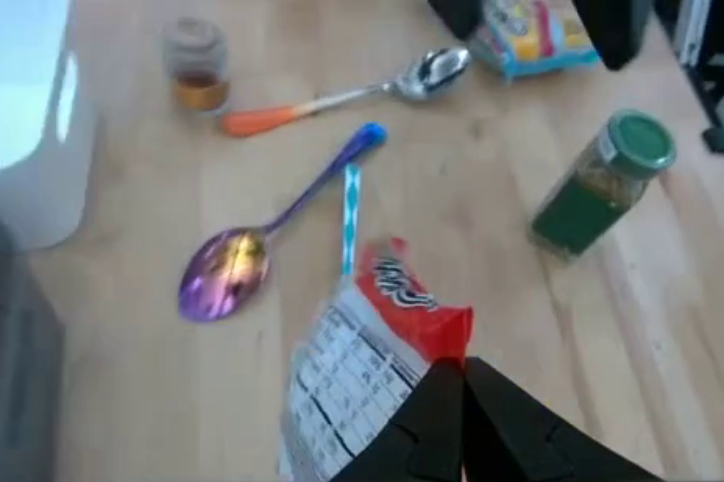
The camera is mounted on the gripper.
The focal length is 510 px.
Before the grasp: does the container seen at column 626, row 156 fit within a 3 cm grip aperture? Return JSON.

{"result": false}

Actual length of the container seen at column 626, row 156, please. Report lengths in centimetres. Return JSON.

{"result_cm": 10.8}

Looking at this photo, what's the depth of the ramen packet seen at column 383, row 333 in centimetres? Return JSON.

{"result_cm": 13.3}

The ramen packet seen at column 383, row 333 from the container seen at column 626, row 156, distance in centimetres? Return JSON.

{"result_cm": 22.0}

